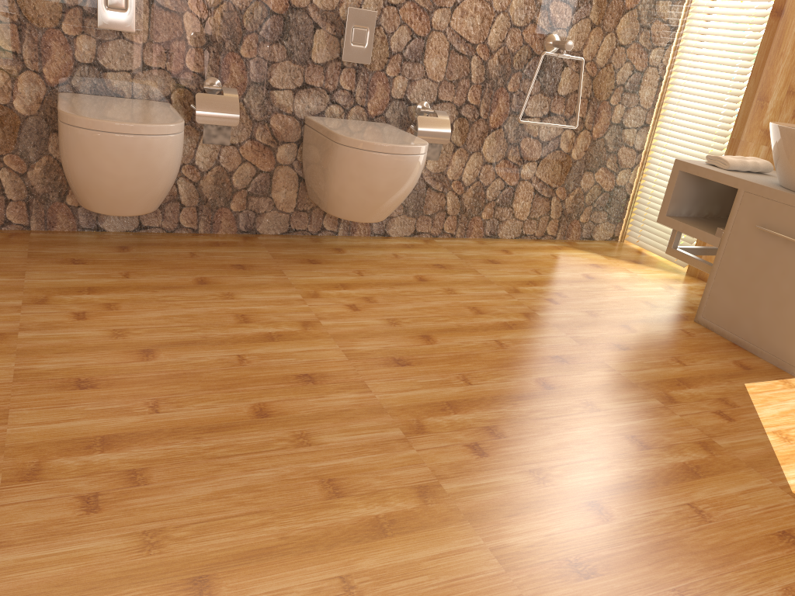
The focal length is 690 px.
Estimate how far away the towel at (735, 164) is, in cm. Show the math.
Opposite edges: (706, 160), (773, 166)
Real size ≈ 27.0 cm
Apparent size = sqrt((773 - 706)^2 + (166 - 160)^2) = 67 px
Depth = focal length * real size / apparent size = 690 * 27.0 / 67 = 278.1 cm
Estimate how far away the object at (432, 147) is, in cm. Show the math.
Opposite edges: (409, 131), (440, 153)
Real size ≈ 16.1 cm
Apparent size = sqrt((440 - 409)^2 + (153 - 131)^2) = 38 px
Depth = focal length * real size / apparent size = 690 * 16.1 / 38 = 292.3 cm
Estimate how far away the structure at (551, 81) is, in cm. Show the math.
Opposite edges: (557, 34), (546, 126)
Real size ≈ 41.2 cm
Apparent size = sqrt((557 - 546)^2 + (126 - 34)^2) = 93 px
Depth = focal length * real size / apparent size = 690 * 41.2 / 93 = 305.7 cm
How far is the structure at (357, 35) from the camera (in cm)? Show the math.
Opposite edges: (362, 8), (355, 63)
Real size ≈ 21.5 cm
Apparent size = sqrt((362 - 355)^2 + (63 - 8)^2) = 55 px
Depth = focal length * real size / apparent size = 690 * 21.5 / 55 = 269.7 cm
